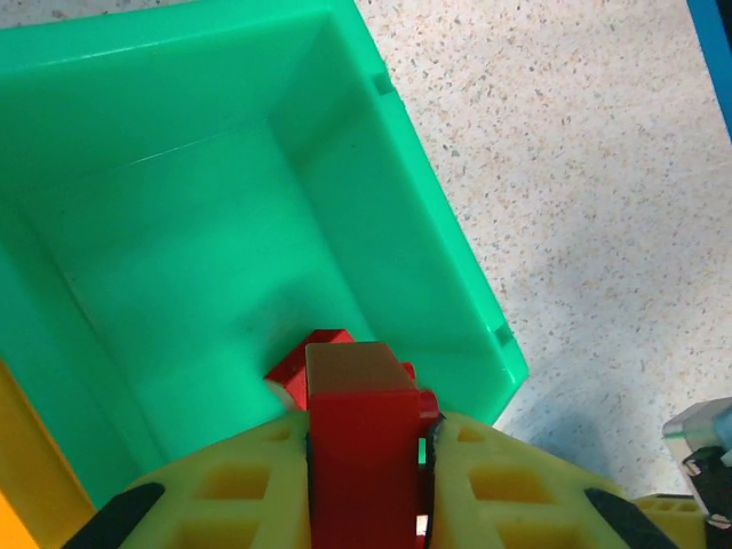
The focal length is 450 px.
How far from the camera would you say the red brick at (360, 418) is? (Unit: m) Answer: Roughly 0.074 meters
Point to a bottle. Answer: Not visible
